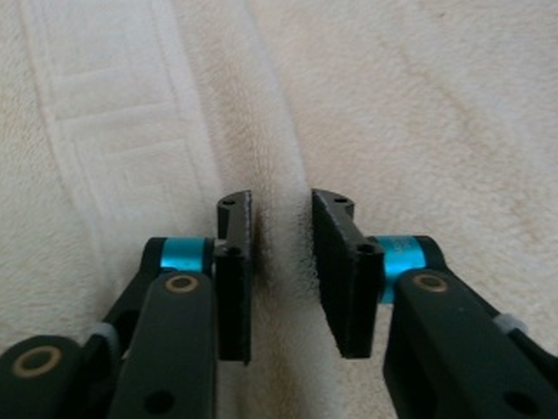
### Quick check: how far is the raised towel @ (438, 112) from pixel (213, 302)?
~130 mm

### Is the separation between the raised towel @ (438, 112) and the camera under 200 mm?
yes

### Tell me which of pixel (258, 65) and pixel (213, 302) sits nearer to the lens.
pixel (213, 302)

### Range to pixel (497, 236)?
~138 mm

